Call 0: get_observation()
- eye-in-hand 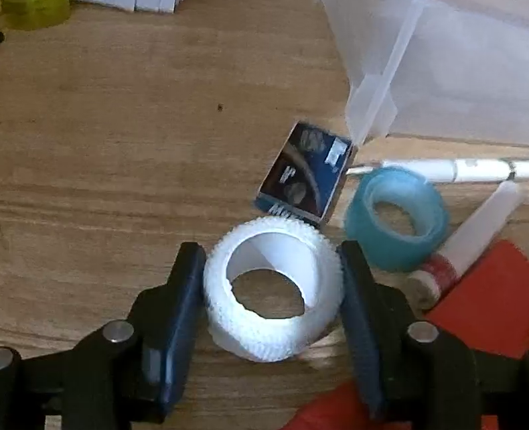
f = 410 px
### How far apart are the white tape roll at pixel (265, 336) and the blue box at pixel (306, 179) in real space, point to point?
Approximately 3.0 inches.

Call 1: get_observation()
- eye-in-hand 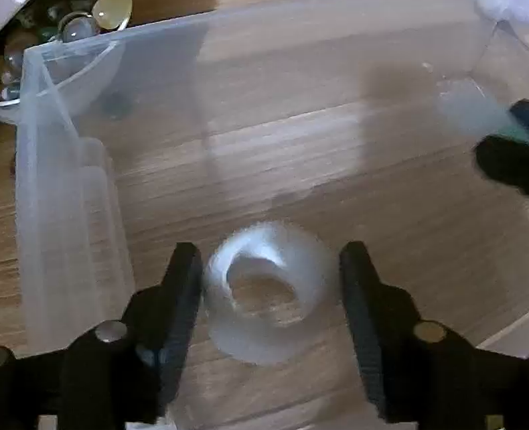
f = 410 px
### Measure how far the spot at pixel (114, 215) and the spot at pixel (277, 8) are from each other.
Best guess: 4.6 inches.

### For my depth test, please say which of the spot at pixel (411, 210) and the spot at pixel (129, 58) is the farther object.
The spot at pixel (411, 210) is the farther one.

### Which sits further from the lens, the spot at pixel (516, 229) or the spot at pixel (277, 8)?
The spot at pixel (516, 229) is further.

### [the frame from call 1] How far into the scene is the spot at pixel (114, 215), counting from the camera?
Looks like 7.2 inches.

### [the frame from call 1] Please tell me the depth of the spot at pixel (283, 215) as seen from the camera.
Maybe 7.6 inches.

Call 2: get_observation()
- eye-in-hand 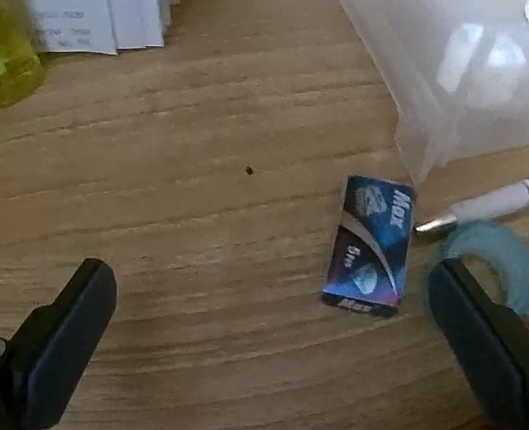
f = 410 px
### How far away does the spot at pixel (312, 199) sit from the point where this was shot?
6.1 inches, roughly.

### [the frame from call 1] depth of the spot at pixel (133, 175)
Maybe 7.8 inches.

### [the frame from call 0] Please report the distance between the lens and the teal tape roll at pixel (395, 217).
Looks like 6.6 inches.

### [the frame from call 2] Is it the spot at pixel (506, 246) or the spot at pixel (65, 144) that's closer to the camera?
The spot at pixel (506, 246) is closer to the camera.

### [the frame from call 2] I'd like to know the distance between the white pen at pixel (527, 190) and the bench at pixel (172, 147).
Looks like 5.9 inches.

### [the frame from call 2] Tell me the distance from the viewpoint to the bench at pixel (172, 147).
The depth is 6.6 inches.

